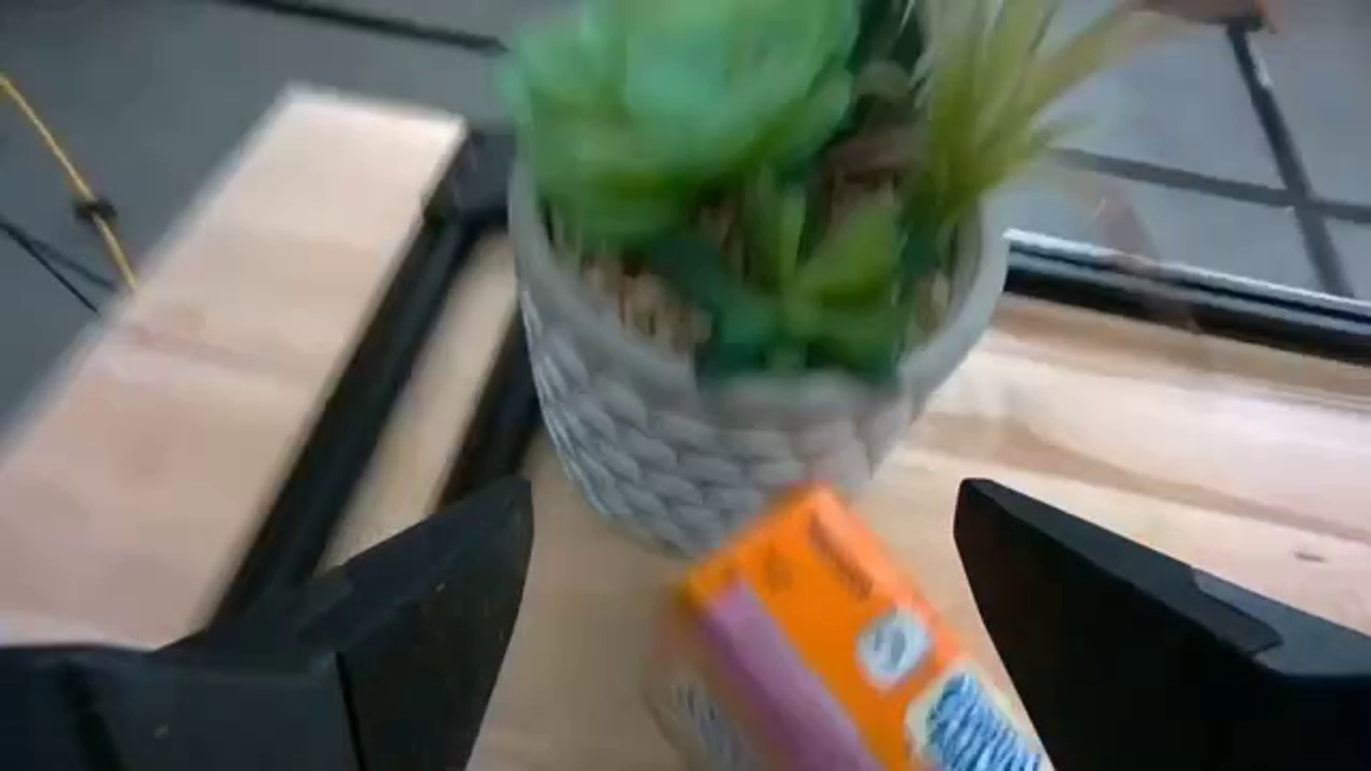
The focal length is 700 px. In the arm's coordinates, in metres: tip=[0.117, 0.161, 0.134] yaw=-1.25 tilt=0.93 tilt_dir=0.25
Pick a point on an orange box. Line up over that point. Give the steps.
Orange box: at (860, 641)
Spot straight below the gripper: (730, 566)
Offset right in the image ~ 0.024 m
Offset up in the image ~ -0.013 m
Image right, in the arm's axes = (cos(yaw), sin(yaw)) = (cos(-1.25), sin(-1.25)) = (0.315, -0.949)
Image up, in the arm's axes = (-sin(yaw), cos(yaw)) = (0.949, 0.315)
Move = offset right * image right + offset up * image up = 0.024 * (0.315, -0.949) + (-0.013) * (0.949, 0.315) = (-0.005, -0.027) m
New position = tip + move = (0.117, 0.161) + (-0.005, -0.027) = (0.112, 0.134) m
Distance to move = sqrt((-0.005)**2 + (-0.027)**2) = 0.027 m
Lined up already (within 0.02 m)? 0.027 >= 0.02, so no
